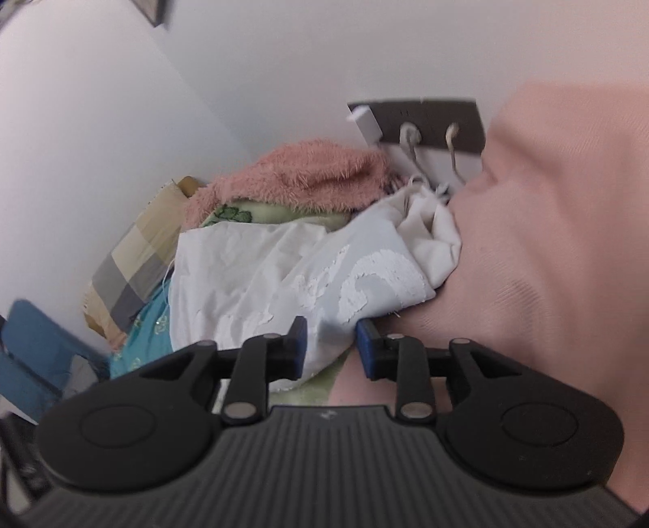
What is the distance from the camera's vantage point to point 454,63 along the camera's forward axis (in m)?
0.282

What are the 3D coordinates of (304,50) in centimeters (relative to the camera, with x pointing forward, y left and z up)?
(45.1, 4.6, 36.3)

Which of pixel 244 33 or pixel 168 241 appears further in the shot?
pixel 168 241

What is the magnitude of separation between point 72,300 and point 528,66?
1736 millimetres

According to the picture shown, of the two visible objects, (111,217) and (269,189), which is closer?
(269,189)

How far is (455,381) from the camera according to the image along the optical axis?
77 mm

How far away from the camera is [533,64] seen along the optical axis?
0.666 ft

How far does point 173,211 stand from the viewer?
1.074 meters

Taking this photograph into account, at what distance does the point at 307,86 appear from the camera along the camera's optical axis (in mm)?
553

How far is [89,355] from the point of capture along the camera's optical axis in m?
1.135

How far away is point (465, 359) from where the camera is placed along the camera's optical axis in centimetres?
7.8

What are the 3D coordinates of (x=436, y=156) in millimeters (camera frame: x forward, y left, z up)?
(429, -163, 149)

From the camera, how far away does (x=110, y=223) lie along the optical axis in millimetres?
1086

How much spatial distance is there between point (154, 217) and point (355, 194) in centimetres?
97.3

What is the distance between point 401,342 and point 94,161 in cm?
142.6

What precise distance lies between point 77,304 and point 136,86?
1.057 meters

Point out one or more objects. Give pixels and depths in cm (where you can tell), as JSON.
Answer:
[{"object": "garment", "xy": [284, 280]}, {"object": "pink fuzzy throw", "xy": [292, 174], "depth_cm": 41.9}]

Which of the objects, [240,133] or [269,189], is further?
[240,133]
